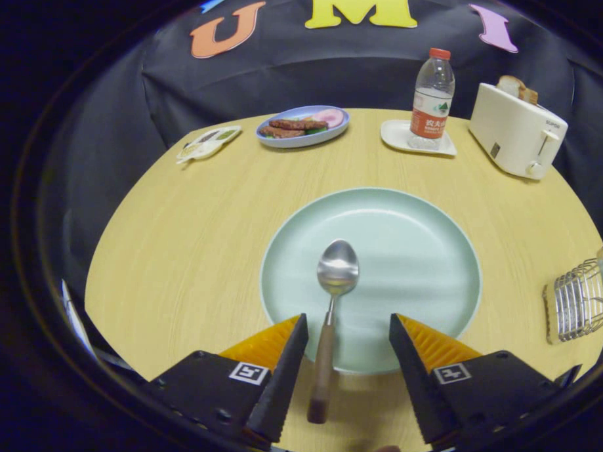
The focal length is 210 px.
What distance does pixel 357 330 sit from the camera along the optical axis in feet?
0.50

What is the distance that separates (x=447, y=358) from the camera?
64 mm

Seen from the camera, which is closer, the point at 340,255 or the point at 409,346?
the point at 409,346

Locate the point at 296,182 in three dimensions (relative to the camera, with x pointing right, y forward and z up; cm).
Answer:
(-0.8, 30.4, 7.2)

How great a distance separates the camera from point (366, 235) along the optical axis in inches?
8.31

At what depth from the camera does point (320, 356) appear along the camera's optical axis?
0.12 metres

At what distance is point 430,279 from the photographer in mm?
164

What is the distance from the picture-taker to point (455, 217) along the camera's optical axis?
207 mm

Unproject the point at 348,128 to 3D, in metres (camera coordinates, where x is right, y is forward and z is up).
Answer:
(0.089, 0.401, 0.240)

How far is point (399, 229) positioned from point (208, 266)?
228 mm

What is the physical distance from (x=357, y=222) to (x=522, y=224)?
0.797 ft

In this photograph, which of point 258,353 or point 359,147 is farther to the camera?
point 359,147

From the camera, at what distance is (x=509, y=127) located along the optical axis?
0.564 ft

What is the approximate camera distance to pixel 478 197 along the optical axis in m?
0.22

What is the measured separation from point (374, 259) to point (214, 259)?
0.609 feet

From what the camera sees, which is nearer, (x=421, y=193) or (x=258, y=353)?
(x=258, y=353)

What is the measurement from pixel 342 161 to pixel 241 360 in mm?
324
